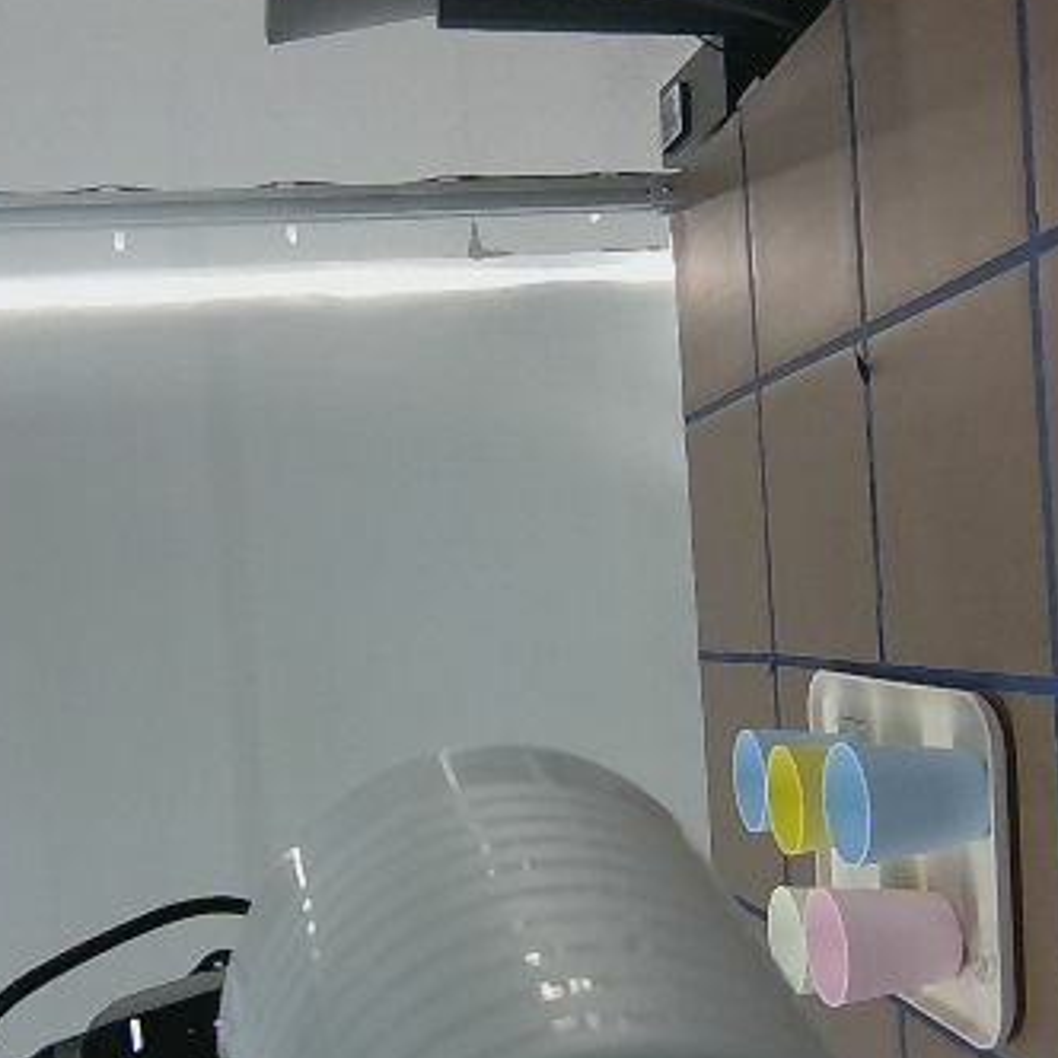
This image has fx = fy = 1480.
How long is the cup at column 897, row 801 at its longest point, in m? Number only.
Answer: 0.102
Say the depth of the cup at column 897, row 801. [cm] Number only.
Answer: 87.2
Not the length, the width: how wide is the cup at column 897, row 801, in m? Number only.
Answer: 0.065
